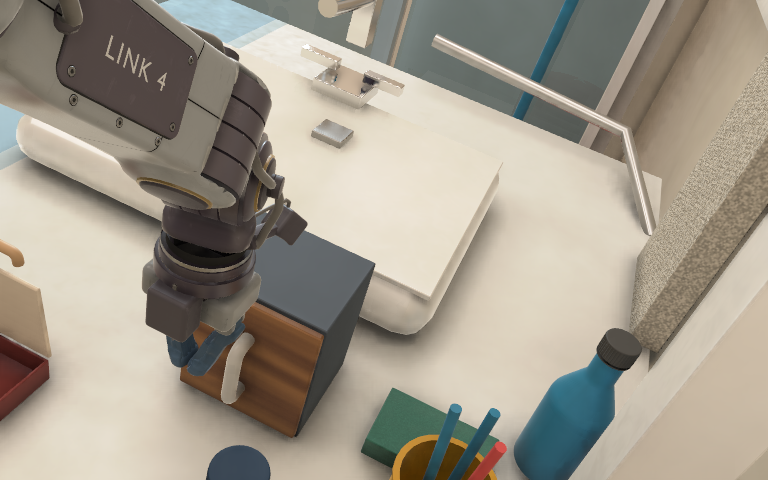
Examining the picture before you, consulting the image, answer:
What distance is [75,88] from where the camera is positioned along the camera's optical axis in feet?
0.772

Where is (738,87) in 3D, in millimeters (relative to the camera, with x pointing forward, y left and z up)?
(1418, -749, 322)

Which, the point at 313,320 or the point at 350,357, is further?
the point at 350,357

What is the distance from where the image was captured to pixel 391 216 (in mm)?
905

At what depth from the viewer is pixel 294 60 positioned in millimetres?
1406

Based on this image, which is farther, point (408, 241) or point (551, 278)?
point (551, 278)

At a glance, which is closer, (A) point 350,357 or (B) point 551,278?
(A) point 350,357

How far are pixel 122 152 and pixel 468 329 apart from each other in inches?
25.52

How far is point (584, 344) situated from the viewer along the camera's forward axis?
931 millimetres

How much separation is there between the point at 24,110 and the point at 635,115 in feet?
8.795

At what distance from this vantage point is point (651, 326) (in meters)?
0.938

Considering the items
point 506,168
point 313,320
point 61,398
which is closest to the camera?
point 313,320

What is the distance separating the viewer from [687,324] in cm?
49.9

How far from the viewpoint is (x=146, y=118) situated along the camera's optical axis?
27.7 cm

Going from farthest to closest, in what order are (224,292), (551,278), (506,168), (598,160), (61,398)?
(598,160) → (506,168) → (551,278) → (61,398) → (224,292)

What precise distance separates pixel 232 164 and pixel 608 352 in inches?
17.00

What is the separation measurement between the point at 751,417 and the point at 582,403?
0.224 m

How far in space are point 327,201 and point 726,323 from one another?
0.561m

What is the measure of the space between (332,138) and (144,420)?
50.0cm

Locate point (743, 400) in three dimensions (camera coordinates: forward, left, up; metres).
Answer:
(0.441, -0.236, -0.105)

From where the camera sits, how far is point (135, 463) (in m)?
0.630

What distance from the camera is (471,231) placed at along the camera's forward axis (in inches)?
38.13

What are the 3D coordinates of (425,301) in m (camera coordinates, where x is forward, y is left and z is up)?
(0.813, -0.050, -0.074)
